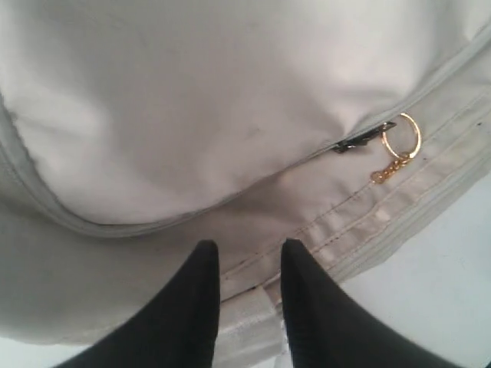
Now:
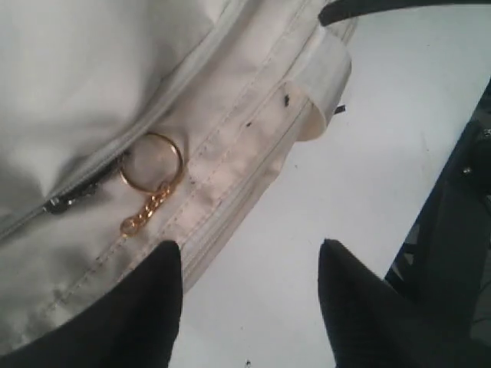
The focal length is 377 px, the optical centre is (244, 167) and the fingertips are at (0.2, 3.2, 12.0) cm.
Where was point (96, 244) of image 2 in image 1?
[355, 183]
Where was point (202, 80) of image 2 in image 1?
[445, 83]
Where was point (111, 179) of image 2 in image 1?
[375, 138]
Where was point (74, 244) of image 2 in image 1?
[342, 178]
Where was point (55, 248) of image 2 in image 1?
[333, 176]
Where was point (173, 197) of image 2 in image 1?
[410, 165]
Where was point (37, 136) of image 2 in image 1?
[348, 94]
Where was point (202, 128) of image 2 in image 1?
[436, 120]
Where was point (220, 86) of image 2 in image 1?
[455, 91]
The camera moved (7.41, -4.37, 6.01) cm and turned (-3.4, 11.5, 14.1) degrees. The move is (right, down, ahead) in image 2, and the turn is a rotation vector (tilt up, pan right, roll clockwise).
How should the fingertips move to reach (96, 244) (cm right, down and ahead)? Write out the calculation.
Match in image 1: (355, 183)
Lens distortion: small
Corrected for the turn = (355, 183) rotated by (3.4, -11.5, -14.1) degrees = (275, 143)
Parallax in x = 275 − 96 = 179 px
Pixels from centre = 275 − 244 = 31 px
Depth = (focal length × move right − pixels from centre × move ahead) ÷ parallax = (377 × 7.41 − 31 × 6.01) ÷ 179 = (2793.57 − 186.31) ÷ 179 = 2607.26 ÷ 179 = 14.6 cm
Right of the camera = (x − centre x) × depth ÷ focal length = (96 − 244) × 14.6 ÷ 377 = -5.7 cm
Down from the camera = (y − centre y) × depth ÷ focal length = (244 − 167) × 14.6 ÷ 377 = 3.0 cm
From the fingertips = (right, down, depth) − fingertips = (-5.7, 3.0, 14.6) − (0.2, 3.2, 12.0) = (-5.9, -0.2, 2.6) cm
Would closing now pinch that exact spot? no
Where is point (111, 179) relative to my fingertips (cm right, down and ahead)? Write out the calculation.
Match in image 1: (375, 138)
Lens distortion: small
Corrected for the turn = (375, 138) rotated by (3.4, -11.5, -14.1) degrees = (283, 96)
Parallax in x = 283 − 111 = 172 px
Pixels from centre = 283 − 244 = 39 px
Depth = (focal length × move right − pixels from centre × move ahead) ÷ parallax = (377 × 7.41 − 39 × 6.01) ÷ 172 = (2793.57 − 234.39) ÷ 172 = 2559.18 ÷ 172 = 14.9 cm
Right of the camera = (x − centre x) × depth ÷ focal length = (111 − 244) × 14.9 ÷ 377 = -5.3 cm
Down from the camera = (y − centre y) × depth ÷ focal length = (179 − 167) × 14.9 ÷ 377 = 0.5 cm
From the fingertips = (right, down, depth) − fingertips = (-5.3, 0.5, 14.9) − (0.2, 3.2, 12.0) = (-5.5, -2.7, 2.9) cm
Would closing now pinch that exact spot? no
